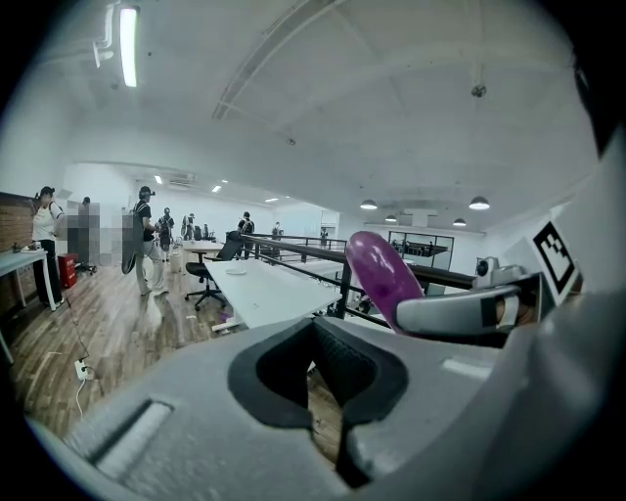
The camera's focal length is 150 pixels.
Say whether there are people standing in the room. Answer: Yes, several people are standing in the room.
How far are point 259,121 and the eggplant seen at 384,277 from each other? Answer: 4.21 meters
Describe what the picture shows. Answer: A wide-angle view from a gripper holding a shiny purple object, in a white-walled room with a wooden floor, desks, office chairs and several people standing in the background.
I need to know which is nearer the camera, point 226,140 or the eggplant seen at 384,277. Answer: the eggplant seen at 384,277
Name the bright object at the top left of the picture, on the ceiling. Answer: A tube light
